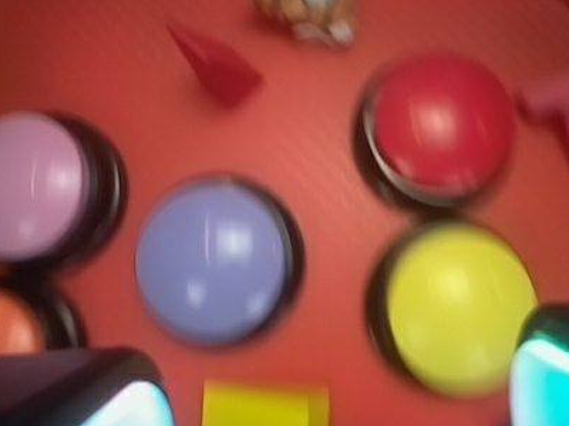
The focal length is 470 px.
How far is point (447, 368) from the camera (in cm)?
21.5
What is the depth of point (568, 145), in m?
0.262
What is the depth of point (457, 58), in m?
0.236
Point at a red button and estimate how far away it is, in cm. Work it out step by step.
Location: (443, 121)
Opposite edges: (376, 96), (509, 149)
Apparent size = √((509 − 376)² + (149 − 96)²) = 143 px
Real size ≈ 7.3 cm
Distance from the camera = focal length × real size ÷ apparent size = 470 × 7.3 ÷ 143 = 24.0 cm
